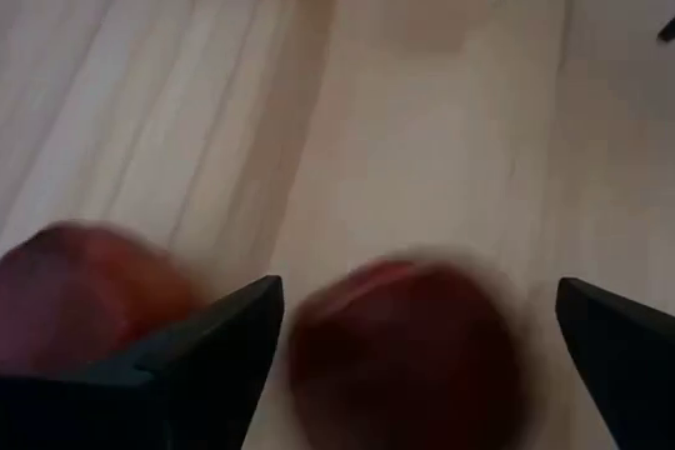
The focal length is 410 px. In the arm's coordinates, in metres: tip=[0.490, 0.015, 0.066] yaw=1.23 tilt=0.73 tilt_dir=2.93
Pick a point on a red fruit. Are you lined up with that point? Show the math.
Red fruit: at (85, 291)
Spot straight below the gripper: (434, 329)
Offset right in the picture: about -0.112 m
Offset up in the picture: about 0.007 m
Picture right, in the arm's axes = (cos(yaw), sin(yaw)) = (cos(1.23), sin(1.23)) = (0.334, 0.942)
Picture up, in the arm's axes = (-sin(yaw), cos(yaw)) = (-0.942, 0.334)
Move = offset right * picture right + offset up * picture up = -0.112 * (0.334, 0.942) + 0.007 * (-0.942, 0.334) = (-0.044, -0.103) m
Goal = tip + move = (0.490, 0.015) + (-0.044, -0.103) = (0.446, -0.088) m
Length of the move = sqrt((-0.044)^2 + (-0.103)^2) = 0.112 m
Lined up (within 0.02 m)? 0.112 >= 0.02, so no
